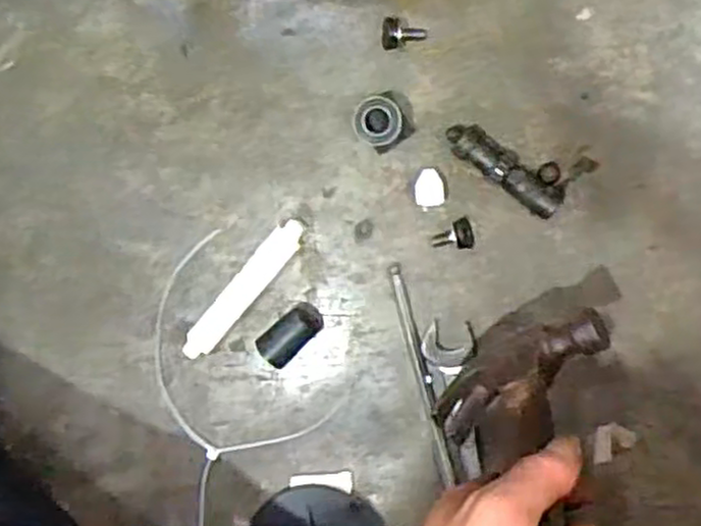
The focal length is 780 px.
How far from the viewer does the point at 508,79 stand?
1.687 ft

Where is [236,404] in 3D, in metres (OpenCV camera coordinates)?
(-0.081, 0.101, 0.561)

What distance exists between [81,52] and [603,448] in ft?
1.505

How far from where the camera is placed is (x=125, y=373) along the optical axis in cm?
56.6

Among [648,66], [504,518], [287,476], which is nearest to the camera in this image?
[504,518]

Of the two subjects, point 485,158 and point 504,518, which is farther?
point 485,158

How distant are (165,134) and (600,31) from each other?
0.302 m

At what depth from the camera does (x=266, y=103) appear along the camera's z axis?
54.3 cm

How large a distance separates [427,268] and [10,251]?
1.016 feet

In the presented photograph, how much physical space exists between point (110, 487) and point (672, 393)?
1.315 ft

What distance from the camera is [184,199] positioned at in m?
0.558

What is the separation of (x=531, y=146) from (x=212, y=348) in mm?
259

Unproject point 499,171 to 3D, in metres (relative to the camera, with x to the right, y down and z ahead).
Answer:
(0.096, -0.058, 0.498)

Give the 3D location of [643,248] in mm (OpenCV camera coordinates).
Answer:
(193, -10, 509)

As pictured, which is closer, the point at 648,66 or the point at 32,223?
the point at 648,66

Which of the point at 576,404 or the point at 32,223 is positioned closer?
the point at 576,404

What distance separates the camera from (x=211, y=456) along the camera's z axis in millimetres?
549

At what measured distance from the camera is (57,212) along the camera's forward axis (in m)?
0.569

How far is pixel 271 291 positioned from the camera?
539 mm

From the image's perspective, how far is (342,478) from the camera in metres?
0.547

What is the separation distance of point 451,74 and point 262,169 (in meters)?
0.144

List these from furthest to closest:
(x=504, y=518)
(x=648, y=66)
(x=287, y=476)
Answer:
(x=287, y=476) → (x=648, y=66) → (x=504, y=518)

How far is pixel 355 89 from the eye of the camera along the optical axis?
52.5cm
